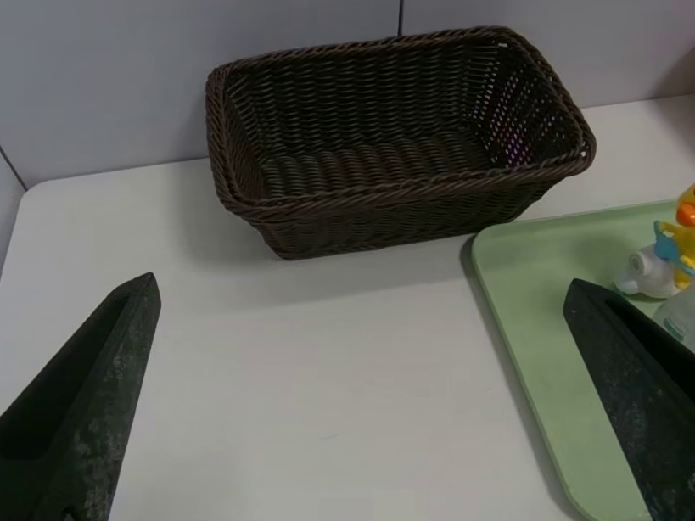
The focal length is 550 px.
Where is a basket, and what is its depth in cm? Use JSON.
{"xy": [391, 141], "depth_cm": 56.9}
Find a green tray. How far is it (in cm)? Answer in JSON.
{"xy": [535, 253], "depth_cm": 48.5}
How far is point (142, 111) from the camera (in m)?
0.541
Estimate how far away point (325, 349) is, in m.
0.443
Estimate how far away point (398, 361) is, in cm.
43.2
